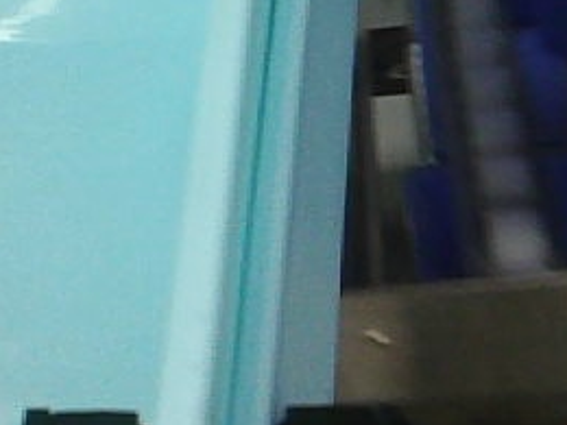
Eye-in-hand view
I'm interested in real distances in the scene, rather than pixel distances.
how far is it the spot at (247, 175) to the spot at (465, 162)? Around 38.9 centimeters.
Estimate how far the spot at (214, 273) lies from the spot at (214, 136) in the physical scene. Around 1.8 centimeters.
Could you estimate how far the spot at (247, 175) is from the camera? Around 12.7 centimeters.
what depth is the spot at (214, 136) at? Around 12.6 centimeters.
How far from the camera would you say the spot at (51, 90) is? Around 22.0 centimeters.
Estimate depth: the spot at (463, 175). Around 50.4 centimeters.
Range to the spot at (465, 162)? Around 50.5 centimeters.
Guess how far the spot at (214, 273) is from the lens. Around 11.7 centimeters.
